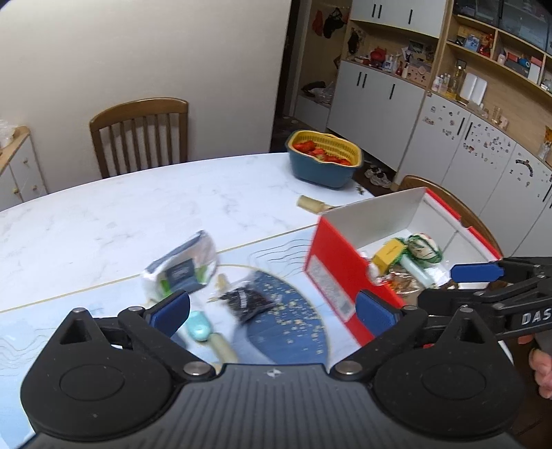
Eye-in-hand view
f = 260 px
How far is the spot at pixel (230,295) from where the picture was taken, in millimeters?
319 mm
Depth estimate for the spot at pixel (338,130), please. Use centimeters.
255.2 cm
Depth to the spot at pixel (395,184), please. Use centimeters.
211.8 cm
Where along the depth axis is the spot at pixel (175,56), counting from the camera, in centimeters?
90.3 cm
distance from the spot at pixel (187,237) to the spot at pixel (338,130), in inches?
99.7 in
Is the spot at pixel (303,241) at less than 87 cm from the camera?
Yep
